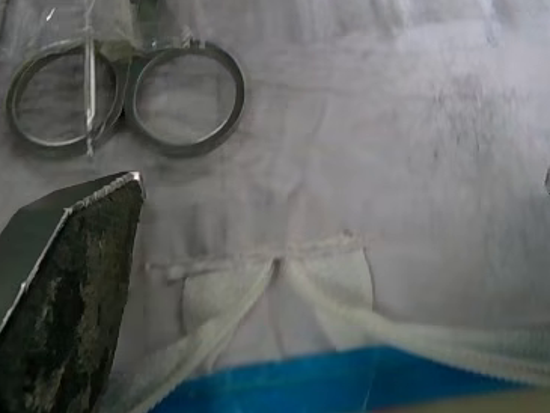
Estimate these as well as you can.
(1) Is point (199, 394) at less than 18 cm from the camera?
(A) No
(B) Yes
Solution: (B) Yes
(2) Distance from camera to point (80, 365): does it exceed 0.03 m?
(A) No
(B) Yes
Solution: (B) Yes
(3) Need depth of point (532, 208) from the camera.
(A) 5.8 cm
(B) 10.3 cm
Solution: (B) 10.3 cm
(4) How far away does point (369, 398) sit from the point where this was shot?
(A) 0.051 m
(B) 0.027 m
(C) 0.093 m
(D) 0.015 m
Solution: (C) 0.093 m
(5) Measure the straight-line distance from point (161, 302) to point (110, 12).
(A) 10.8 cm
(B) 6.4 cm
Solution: (B) 6.4 cm
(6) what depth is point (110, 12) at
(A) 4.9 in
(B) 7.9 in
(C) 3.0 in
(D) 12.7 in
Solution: (A) 4.9 in
